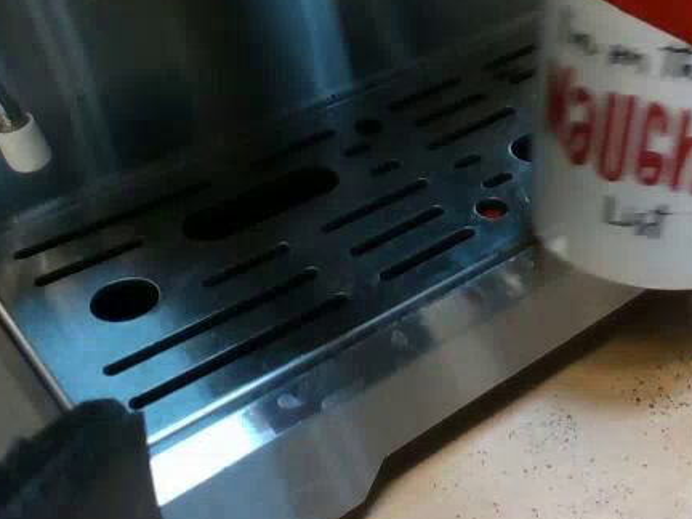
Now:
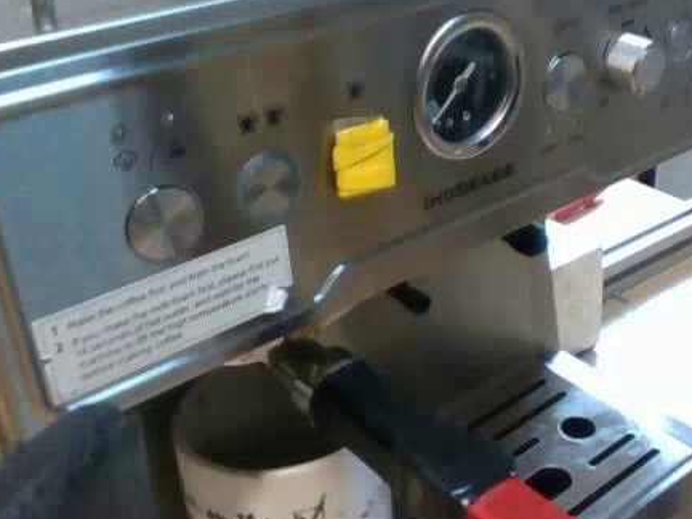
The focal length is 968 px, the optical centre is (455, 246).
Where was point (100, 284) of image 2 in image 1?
out of view
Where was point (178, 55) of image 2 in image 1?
out of view
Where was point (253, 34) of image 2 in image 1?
out of view
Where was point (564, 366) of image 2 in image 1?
hidden
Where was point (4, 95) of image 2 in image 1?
out of view
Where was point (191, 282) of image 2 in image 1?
out of view
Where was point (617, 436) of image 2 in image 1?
out of view
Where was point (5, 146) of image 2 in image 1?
out of view
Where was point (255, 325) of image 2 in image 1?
out of view
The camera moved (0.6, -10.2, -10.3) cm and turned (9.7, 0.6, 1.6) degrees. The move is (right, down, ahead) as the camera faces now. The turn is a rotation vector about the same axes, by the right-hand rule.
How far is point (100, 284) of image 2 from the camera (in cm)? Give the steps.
Same point in image 1: out of view, so can't triangulate
Depth ≈ 23.2 cm
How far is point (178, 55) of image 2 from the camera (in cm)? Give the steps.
Same point in image 1: out of view, so can't triangulate
Depth ≈ 22.6 cm
